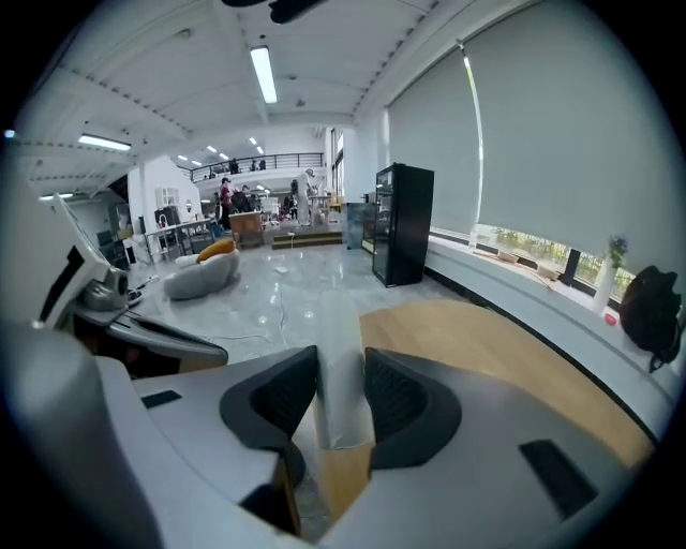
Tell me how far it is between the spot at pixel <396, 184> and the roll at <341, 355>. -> around 51.7 inches
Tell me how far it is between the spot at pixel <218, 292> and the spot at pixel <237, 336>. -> around 31.9 inches
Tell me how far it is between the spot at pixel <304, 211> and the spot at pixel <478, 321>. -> around 173.0 inches
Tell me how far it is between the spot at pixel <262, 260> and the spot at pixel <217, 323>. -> around 60.4 inches
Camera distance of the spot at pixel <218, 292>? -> around 54.2 inches
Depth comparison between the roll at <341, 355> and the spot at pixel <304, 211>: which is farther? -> the spot at pixel <304, 211>
